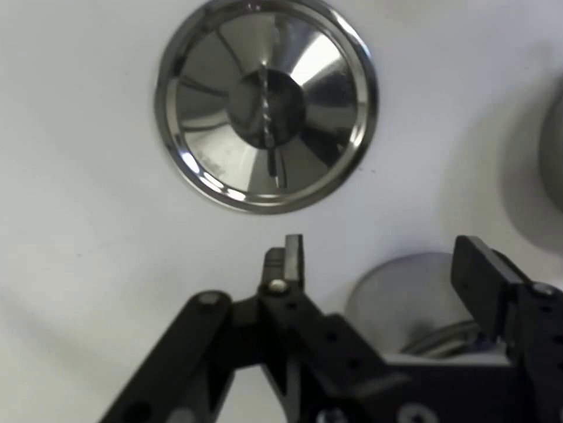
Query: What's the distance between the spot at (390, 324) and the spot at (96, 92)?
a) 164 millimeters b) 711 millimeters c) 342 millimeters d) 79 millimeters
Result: a) 164 millimeters
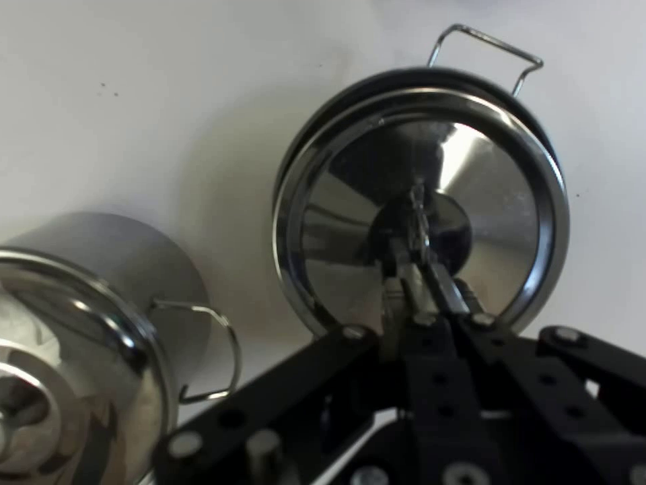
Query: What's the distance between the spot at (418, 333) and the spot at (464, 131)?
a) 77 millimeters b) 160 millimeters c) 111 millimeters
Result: a) 77 millimeters
